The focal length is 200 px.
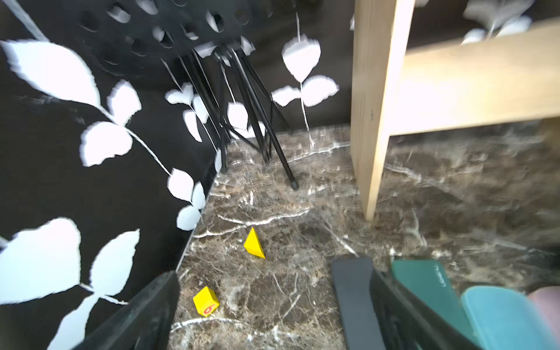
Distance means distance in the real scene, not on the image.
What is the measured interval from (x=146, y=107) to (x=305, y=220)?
41.7cm

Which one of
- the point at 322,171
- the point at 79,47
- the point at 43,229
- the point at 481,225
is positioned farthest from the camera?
the point at 322,171

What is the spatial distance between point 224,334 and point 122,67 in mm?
455

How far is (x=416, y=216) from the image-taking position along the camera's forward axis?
372mm

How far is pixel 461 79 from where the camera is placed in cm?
27.0

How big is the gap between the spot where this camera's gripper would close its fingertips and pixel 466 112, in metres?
0.284

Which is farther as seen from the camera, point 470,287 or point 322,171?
point 322,171

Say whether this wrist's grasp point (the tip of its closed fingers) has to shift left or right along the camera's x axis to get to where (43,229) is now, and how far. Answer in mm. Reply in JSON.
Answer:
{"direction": "left", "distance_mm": 321}

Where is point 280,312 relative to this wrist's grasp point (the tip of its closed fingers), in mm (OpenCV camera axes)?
(9, 168, 226)

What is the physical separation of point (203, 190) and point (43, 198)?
13.10 inches

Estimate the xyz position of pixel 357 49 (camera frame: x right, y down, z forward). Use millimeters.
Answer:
(139, -189, 329)

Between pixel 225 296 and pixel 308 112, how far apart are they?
20.09 inches

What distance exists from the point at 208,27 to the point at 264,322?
1.526 feet

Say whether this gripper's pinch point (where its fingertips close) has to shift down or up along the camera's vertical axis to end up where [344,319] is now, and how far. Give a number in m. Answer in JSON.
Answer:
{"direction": "down", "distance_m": 0.161}

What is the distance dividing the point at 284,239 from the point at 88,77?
1.448 feet

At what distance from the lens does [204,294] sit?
0.337 meters

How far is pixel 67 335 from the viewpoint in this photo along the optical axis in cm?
28.7

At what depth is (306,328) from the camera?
29.9cm

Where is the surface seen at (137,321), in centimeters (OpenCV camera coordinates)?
(-5.0, 5.2, 7.1)

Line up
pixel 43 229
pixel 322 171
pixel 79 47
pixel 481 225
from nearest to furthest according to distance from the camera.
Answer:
pixel 43 229 < pixel 79 47 < pixel 481 225 < pixel 322 171

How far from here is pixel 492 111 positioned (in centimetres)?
22.1

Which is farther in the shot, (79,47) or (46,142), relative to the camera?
(79,47)

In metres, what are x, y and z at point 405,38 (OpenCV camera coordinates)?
(0.121, -0.114, 0.181)

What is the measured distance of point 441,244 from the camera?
0.333 metres

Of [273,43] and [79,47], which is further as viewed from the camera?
[273,43]

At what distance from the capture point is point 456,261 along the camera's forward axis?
0.313 m

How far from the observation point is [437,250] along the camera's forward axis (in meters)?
0.329
